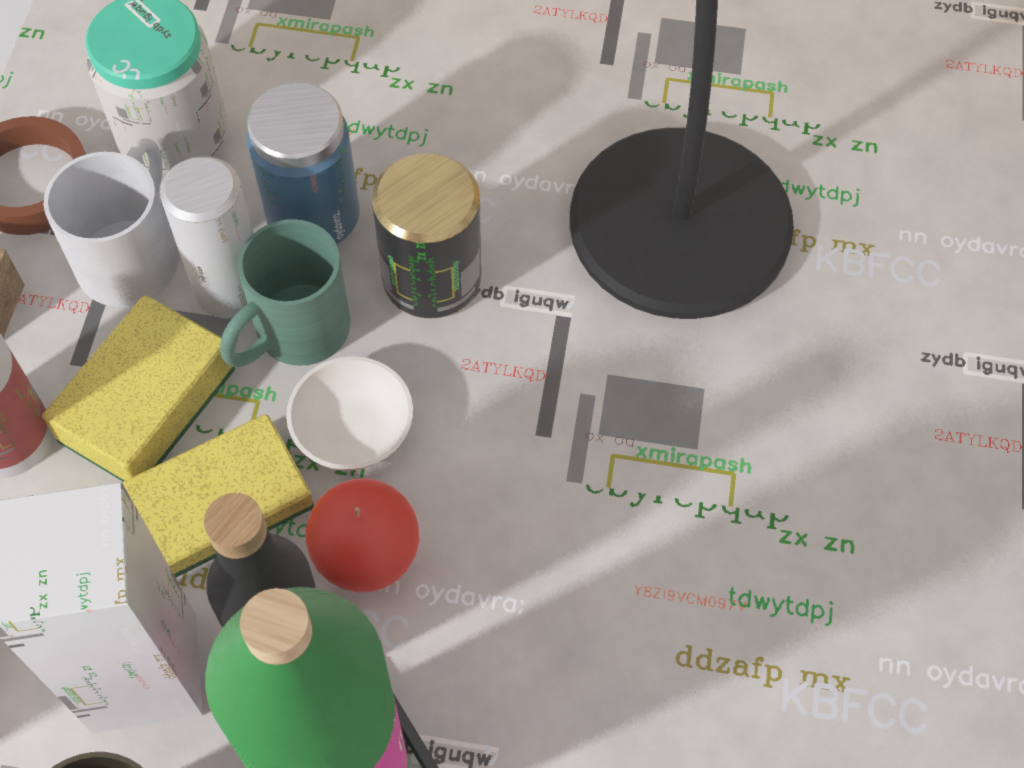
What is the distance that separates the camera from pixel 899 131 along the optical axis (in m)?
1.161

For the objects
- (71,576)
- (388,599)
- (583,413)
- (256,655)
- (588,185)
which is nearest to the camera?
(256,655)

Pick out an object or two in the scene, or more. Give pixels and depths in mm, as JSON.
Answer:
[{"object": "bowl", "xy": [349, 413], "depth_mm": 1035}, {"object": "can", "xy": [209, 230], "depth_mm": 969}]

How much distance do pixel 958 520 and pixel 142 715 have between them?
559mm

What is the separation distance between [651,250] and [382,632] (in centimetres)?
34.6

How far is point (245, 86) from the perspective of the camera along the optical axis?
1176 mm

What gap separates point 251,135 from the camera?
1.007 metres

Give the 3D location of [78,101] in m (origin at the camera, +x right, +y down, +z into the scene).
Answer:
(-0.347, -0.226, 1.167)

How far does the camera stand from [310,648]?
660 millimetres

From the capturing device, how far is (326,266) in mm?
1050

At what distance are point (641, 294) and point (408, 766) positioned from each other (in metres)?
0.378

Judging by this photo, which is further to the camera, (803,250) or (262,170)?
(803,250)

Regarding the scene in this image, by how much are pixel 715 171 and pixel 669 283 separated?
0.357 ft

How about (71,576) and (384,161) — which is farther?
(384,161)

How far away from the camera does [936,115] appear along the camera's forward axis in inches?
46.03

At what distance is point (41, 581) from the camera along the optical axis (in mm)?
752

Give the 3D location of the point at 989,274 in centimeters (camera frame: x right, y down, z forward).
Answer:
(36.0, -8.3, 110.0)

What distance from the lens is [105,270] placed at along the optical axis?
103.4 centimetres
